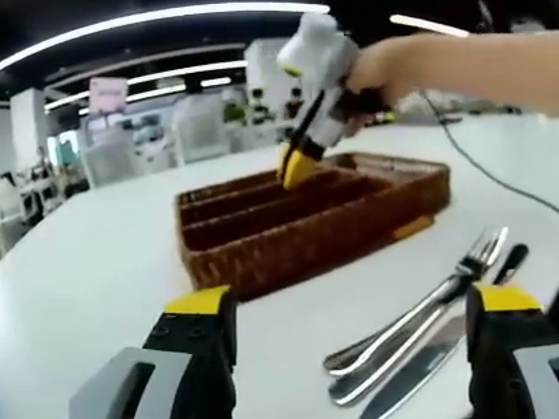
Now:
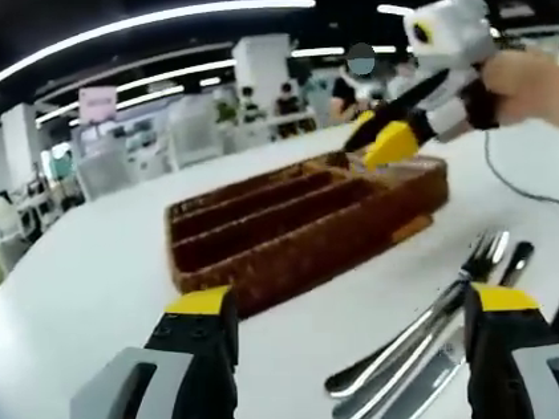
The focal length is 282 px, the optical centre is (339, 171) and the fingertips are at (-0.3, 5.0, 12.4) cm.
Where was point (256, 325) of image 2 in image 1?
[258, 307]
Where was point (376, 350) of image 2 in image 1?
[374, 334]
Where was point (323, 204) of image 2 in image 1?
[329, 199]
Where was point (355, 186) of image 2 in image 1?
[360, 184]
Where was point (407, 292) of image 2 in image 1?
[406, 283]
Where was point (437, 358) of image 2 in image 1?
[433, 344]
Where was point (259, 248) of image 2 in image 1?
[267, 233]
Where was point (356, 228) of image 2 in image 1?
[360, 222]
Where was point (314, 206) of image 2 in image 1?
[320, 200]
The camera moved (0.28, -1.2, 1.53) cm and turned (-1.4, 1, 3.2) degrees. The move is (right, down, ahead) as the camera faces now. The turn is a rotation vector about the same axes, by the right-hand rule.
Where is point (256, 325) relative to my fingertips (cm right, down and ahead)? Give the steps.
Match in image 1: (258, 307)
Lens distortion: too large to triangulate
Estimated depth ≈ 19.4 cm
Right of the camera ≈ -6.6 cm
Down from the camera ≈ 12.3 cm
Offset = (right, down, depth) - fingertips = (-6.6, 12.3, 19.4) - (-0.3, 5.0, 12.4) = (-6.3, 7.3, 7.0) cm
Between the fingers? no
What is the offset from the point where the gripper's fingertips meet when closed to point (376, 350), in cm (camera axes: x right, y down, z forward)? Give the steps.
Match in image 1: (374, 334)
Lens distortion: too large to triangulate
Estimated depth ≈ 15.6 cm
Right of the camera ≈ 2.4 cm
Down from the camera ≈ 11.7 cm
Offset = (right, down, depth) - fingertips = (2.4, 11.7, 15.6) - (-0.3, 5.0, 12.4) = (2.7, 6.7, 3.2) cm
Between the fingers? no
